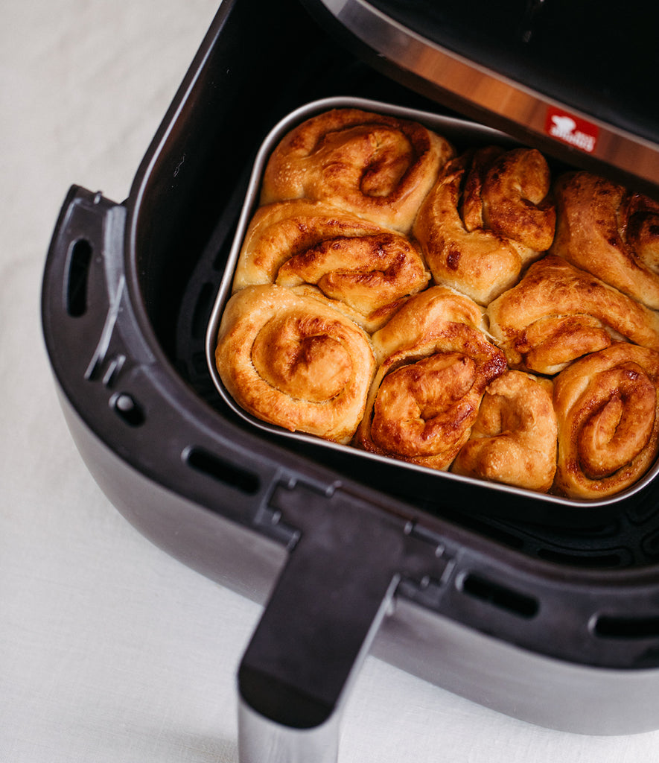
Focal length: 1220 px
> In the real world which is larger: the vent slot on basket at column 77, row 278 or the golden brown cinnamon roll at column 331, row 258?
The golden brown cinnamon roll.
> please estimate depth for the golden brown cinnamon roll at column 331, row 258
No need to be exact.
0.46 metres.
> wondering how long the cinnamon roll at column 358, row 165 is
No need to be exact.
0.07 metres.
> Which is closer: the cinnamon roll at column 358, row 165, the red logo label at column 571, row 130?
The red logo label.
